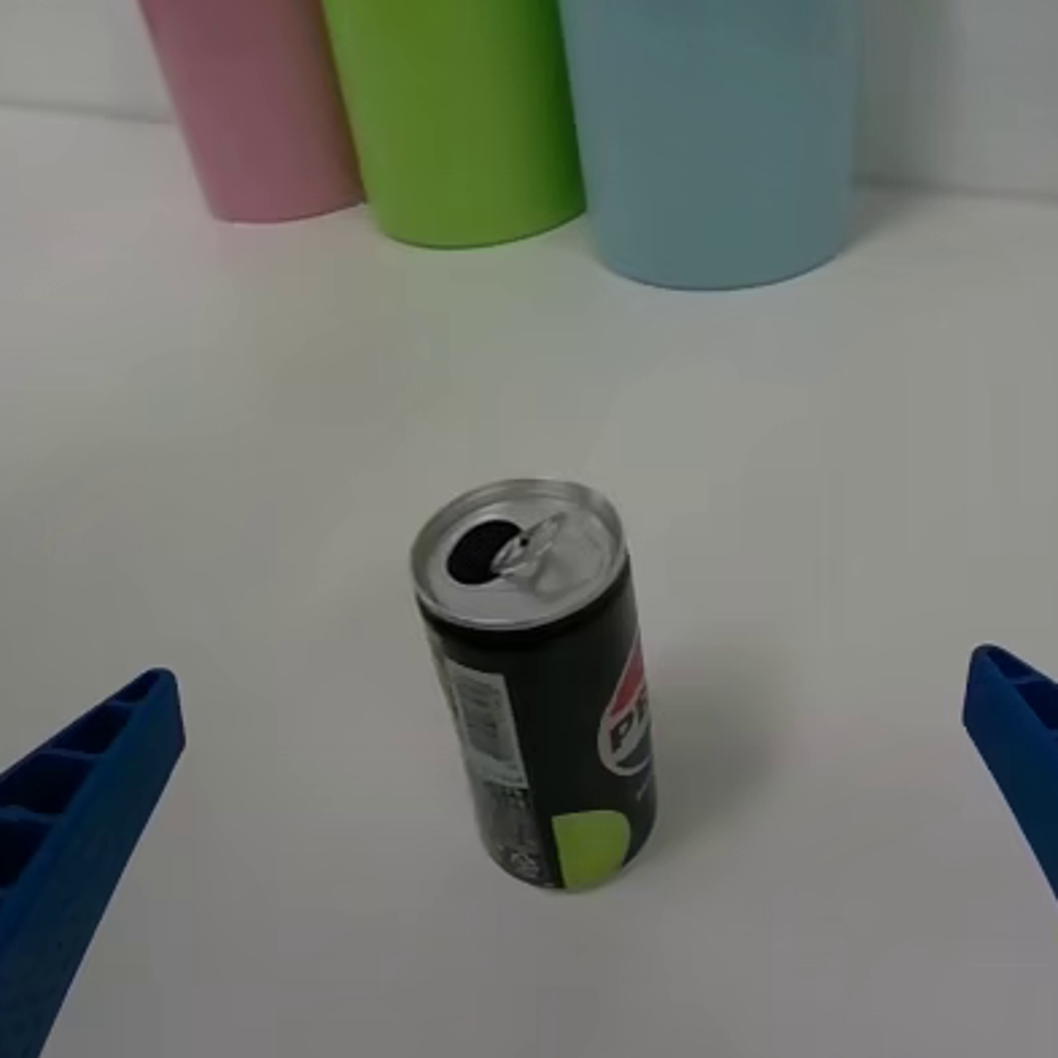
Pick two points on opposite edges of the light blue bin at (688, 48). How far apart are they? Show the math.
True span ≈ 14.5 cm
Edges: (568, 66), (856, 24)
Apparent span = √((856 - 568)² + (66 - 24)²) = 291 px
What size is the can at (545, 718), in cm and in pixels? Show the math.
True span ≈ 11.2 cm
Edges: (506, 480), (574, 887)
Apparent span = √((574 - 506)² + (887 - 480)²) = 413 px
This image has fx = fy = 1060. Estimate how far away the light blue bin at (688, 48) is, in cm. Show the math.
Depth = focal length · true span / apparent span = 1060 · 14.5 / 291 = 52.8 cm
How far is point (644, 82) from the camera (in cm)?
51.5
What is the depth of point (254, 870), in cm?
30.0
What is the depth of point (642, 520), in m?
0.412
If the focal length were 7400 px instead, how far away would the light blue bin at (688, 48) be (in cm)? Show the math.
Depth = focal length · true span / apparent span = 7400 · 14.5 / 291 = 368.7 cm
